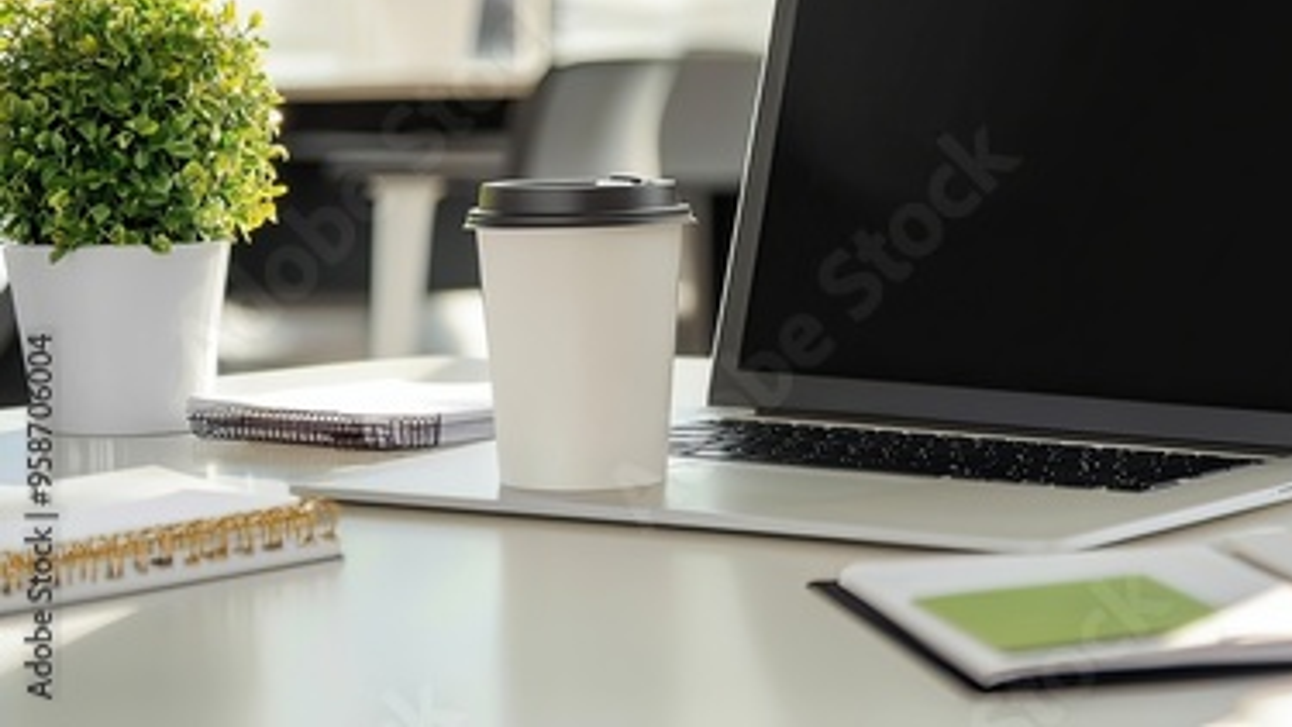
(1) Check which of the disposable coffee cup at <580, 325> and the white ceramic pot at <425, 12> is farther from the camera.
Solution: The white ceramic pot.
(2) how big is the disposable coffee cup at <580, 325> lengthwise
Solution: About 0.12 m.
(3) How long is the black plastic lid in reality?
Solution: About 0.08 m.
